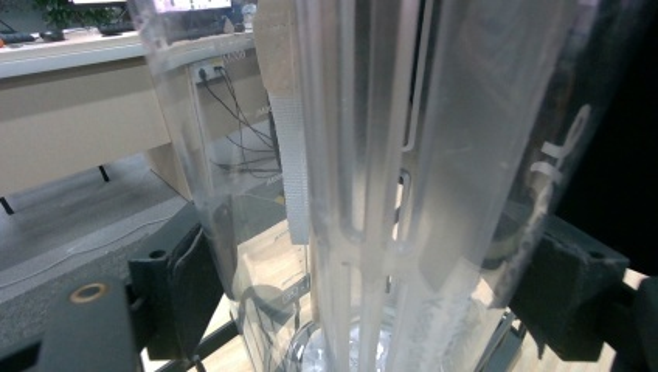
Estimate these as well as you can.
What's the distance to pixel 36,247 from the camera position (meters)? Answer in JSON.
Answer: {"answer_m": 1.383}
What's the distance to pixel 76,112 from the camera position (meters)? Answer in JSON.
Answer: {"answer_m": 1.176}
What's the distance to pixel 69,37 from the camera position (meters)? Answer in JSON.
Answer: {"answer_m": 1.232}
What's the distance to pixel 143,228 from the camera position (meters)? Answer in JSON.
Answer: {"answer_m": 1.463}
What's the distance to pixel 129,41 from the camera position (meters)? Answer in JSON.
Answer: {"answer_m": 1.216}
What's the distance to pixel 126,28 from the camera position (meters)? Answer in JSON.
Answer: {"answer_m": 1.319}
